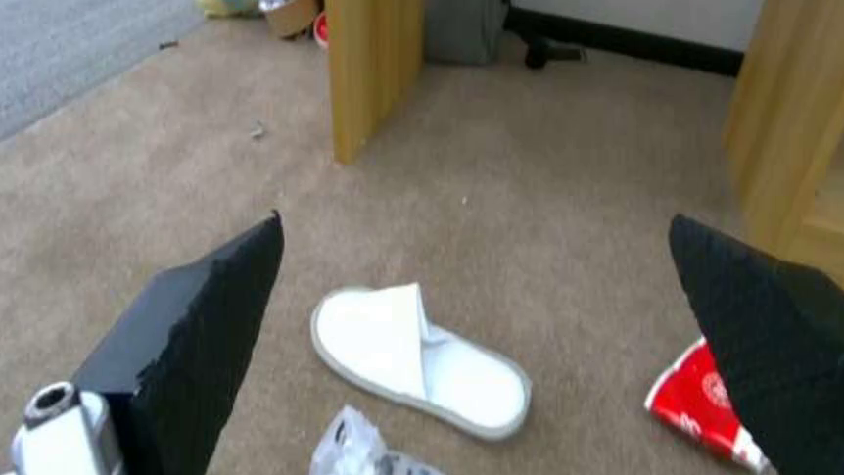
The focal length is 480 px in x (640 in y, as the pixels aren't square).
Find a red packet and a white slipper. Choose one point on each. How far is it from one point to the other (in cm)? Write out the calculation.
Red packet: at (688, 398), depth ~ 51.6 cm
White slipper: at (375, 336), depth ~ 54.9 cm
Gap across the image ~ 35.0 cm
Depth gap = 54.9 - 51.6 = 3.3 cm
Straight-line distance = sqrt(gap across the image**2 + depth gap**2) = sqrt(35.0**2 + 3.3**2) = 35.2 cm
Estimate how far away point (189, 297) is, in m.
0.086
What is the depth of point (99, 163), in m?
0.797
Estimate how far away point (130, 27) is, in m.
1.179
